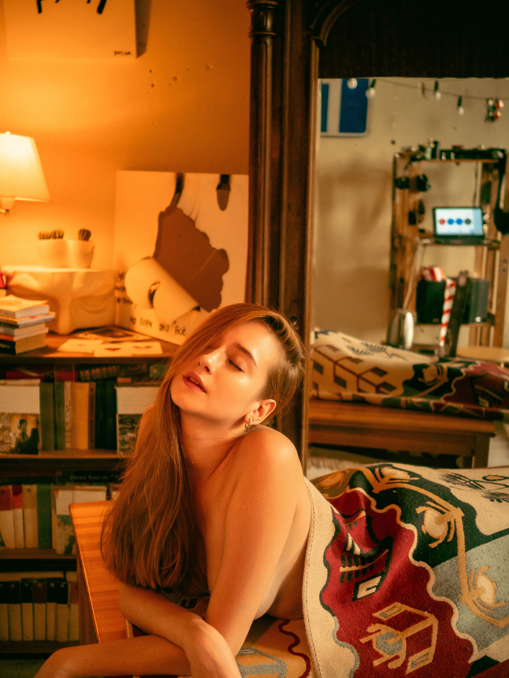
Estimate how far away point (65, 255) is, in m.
2.516
